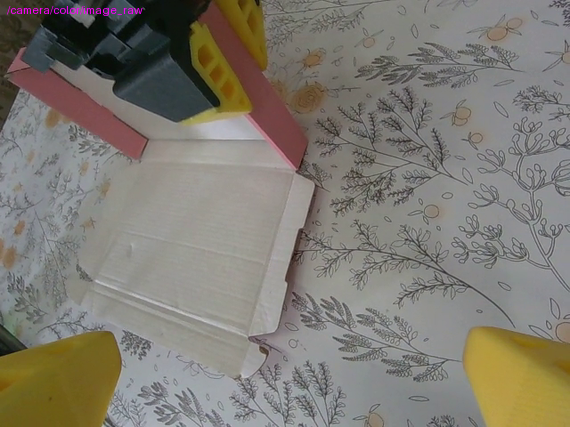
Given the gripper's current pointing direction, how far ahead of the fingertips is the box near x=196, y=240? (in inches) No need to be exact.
7 in.
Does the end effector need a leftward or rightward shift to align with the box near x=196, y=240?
Left.
